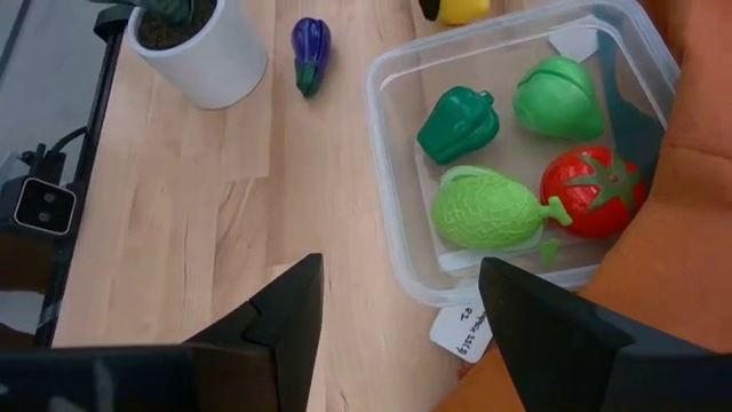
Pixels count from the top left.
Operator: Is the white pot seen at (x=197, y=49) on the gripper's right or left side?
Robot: left
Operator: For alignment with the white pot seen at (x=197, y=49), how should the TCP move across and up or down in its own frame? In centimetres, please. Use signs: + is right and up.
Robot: [-14.4, 7.2]
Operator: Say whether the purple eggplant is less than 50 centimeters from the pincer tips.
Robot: Yes.
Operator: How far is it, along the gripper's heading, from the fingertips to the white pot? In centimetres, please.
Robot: 22.7
